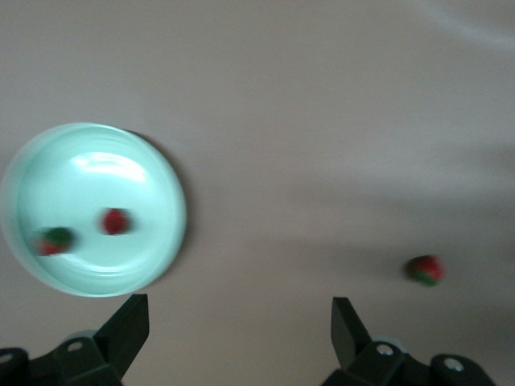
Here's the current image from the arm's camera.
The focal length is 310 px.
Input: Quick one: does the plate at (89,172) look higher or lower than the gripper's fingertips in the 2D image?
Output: In the 2D image, the plate at (89,172) appears higher than the gripper's fingertips.
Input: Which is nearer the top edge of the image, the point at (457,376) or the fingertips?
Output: The fingertips are nearer the top of the image than the point at (457,376).
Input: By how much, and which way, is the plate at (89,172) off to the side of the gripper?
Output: I'd say 19.0 centimetres to the left.
